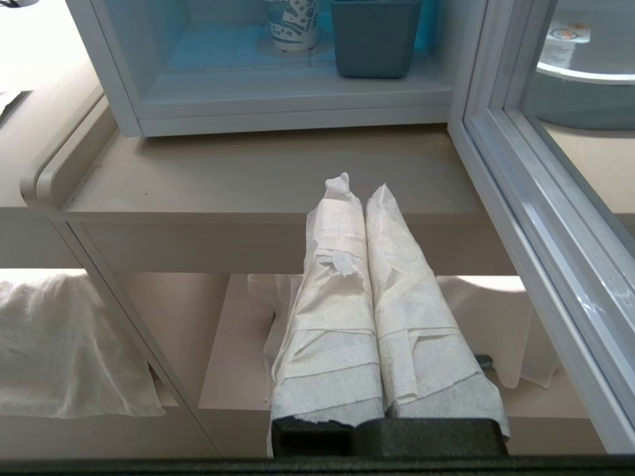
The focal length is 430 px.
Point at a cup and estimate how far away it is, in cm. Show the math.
Position in the image: (298, 24)
Opposite edges: (269, 25), (317, 25)
Apparent size = 317 − 269 = 48 px
Physical size ≈ 5.3 cm
Distance from the camera = focal length × physical size / apparent size = 430 × 5.3 / 48 = 47.5 cm
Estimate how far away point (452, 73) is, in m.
0.42
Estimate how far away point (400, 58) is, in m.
0.42
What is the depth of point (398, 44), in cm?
41.0
